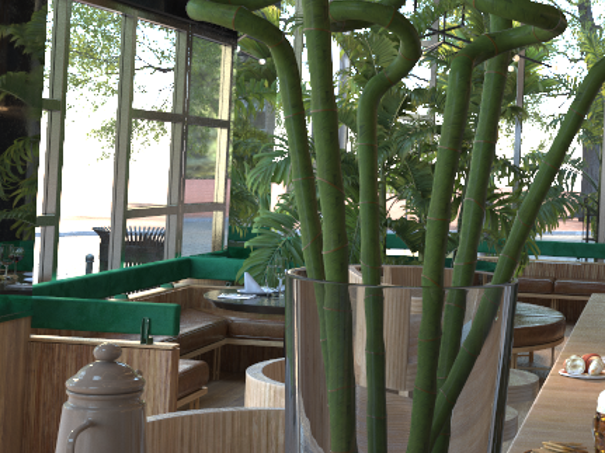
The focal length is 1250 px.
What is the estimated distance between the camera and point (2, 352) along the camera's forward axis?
6.78m

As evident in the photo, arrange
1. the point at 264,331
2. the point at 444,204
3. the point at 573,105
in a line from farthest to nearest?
the point at 264,331 > the point at 573,105 > the point at 444,204

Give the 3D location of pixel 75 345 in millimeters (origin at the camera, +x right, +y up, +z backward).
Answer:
(-1155, -613, -6948)

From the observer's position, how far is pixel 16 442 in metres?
6.99

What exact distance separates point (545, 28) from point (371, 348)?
0.94 feet

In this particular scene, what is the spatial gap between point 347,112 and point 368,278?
345 inches

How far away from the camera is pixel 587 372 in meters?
3.65

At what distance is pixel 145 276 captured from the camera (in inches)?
356

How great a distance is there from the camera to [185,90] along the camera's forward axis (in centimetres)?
989

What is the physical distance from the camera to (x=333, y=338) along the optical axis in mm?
1020

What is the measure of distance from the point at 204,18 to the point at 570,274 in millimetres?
12392

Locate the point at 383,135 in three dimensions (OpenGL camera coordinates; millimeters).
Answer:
(643, 728, -10031)

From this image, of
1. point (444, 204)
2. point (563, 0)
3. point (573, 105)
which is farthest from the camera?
point (563, 0)

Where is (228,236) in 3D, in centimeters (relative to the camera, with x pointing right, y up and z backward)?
(-55, -7, -988)

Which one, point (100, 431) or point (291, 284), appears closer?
point (291, 284)

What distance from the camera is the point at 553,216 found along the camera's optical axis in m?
13.3

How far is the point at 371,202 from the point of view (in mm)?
1179

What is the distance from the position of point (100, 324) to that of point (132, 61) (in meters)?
2.59

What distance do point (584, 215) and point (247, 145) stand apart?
4658mm

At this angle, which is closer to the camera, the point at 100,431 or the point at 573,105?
the point at 573,105

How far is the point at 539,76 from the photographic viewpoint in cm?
1332

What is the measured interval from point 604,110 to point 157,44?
563 centimetres

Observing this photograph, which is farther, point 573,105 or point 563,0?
point 563,0
